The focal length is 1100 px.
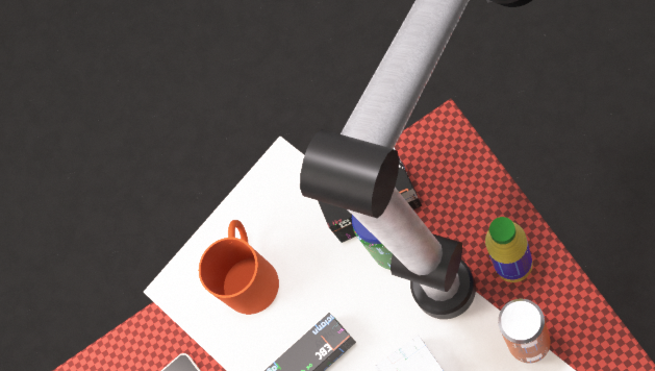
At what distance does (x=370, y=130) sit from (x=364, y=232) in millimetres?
405

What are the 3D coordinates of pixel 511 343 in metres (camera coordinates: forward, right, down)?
(1.281, 0.214, 0.183)

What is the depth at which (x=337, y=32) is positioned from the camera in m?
2.489

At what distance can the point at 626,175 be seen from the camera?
2.224 meters

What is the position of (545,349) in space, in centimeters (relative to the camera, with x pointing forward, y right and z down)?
(135.1, 26.6, 20.1)

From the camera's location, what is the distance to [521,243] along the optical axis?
131.5 cm

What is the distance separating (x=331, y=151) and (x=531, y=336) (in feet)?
1.476

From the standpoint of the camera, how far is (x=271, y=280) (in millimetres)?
1466

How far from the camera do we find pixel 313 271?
149.5cm

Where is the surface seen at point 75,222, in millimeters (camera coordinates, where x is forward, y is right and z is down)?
(2493, -573, 84)

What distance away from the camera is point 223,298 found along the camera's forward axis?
1.412 meters

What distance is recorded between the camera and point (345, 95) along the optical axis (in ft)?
7.984

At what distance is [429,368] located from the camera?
54.63 inches

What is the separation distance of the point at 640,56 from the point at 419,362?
116.0 cm

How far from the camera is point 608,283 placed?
85.14 inches
